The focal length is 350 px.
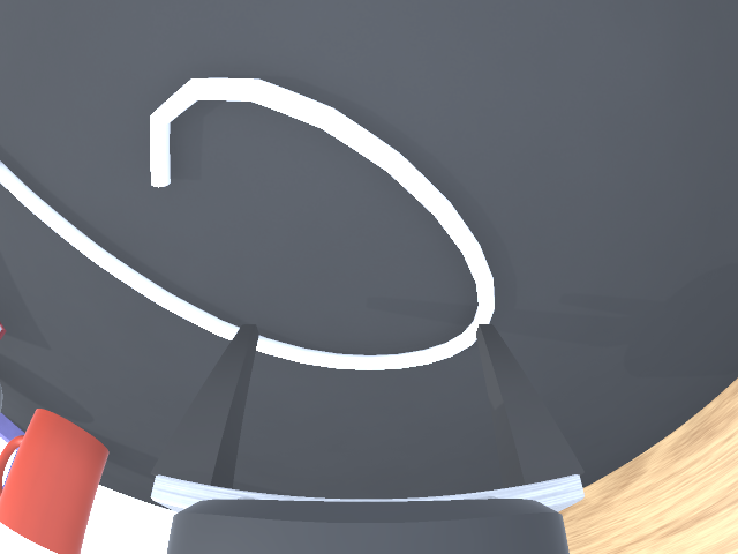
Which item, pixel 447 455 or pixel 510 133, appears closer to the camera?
pixel 510 133

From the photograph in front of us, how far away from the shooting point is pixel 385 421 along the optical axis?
168 mm

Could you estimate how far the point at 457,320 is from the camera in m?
0.12

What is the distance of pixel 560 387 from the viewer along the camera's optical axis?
0.16 m

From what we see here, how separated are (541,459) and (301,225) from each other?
0.275 ft

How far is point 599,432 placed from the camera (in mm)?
207

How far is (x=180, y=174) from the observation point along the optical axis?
0.08 m

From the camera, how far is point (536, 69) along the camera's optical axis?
68 mm

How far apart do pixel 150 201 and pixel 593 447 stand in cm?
33.2

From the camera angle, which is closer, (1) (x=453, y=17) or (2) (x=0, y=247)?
(1) (x=453, y=17)

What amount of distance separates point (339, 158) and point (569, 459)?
0.290ft

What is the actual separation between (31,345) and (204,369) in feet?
0.42

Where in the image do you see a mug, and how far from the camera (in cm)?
[54,480], 16.1 cm

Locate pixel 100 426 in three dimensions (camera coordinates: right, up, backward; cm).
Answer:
(-20.5, -11.4, -19.6)

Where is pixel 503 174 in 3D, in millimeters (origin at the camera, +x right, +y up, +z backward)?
(36, 27, -86)

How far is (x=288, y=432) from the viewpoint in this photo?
176mm

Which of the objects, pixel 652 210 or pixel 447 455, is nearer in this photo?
pixel 652 210

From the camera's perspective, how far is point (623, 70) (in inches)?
2.55
